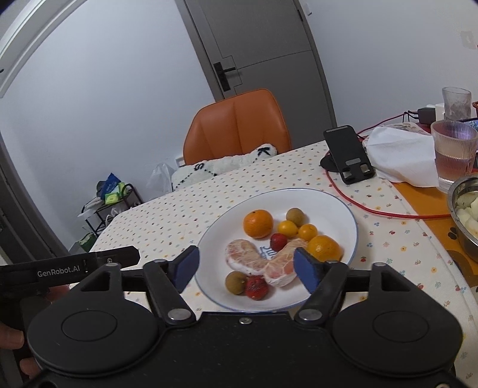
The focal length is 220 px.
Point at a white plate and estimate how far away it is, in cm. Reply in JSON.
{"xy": [334, 220], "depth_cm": 26.6}
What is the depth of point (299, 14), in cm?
123.9
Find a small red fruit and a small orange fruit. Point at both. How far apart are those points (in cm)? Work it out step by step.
Small red fruit: pixel (256, 286), depth ≈ 22.4 cm
Small orange fruit: pixel (257, 224), depth ≈ 30.2 cm
Offset across the image ≈ 5.8 cm
Depth offset = 30.2 − 22.4 = 7.8 cm
Total distance = √(offset across the image² + depth offset²) = √(5.8² + 7.8²) = 9.7 cm
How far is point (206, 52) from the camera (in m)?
1.384
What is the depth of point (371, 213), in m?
0.273
